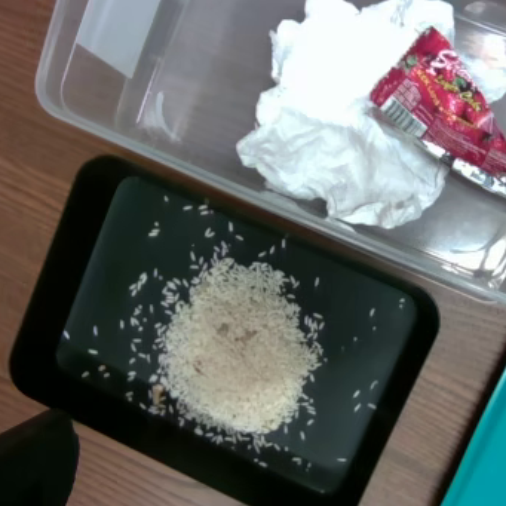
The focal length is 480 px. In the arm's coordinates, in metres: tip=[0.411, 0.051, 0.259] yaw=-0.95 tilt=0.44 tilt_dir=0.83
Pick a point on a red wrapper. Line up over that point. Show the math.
Red wrapper: pixel (428, 97)
Where the gripper would land: (342, 305)
Gap right in the image ~ 0.055 m
Gap up in the image ~ 0.140 m
Image right, in the arm's axes = (cos(yaw), sin(yaw)) = (cos(-0.95), sin(-0.95)) = (0.582, -0.813)
Image up, in the arm's axes = (-sin(yaw), cos(yaw)) = (0.813, 0.582)
Move = gap right * image right + gap up * image up = 0.055 * (0.582, -0.813) + 0.140 * (0.813, 0.582) = (0.146, 0.037) m
Target = tip + move = (0.411, 0.051) + (0.146, 0.037) = (0.557, 0.088) m
Distance to move = sqrt(0.146**2 + 0.037**2) = 0.151 m
Already lined up (within 0.02 m)? 0.151 >= 0.02, so no
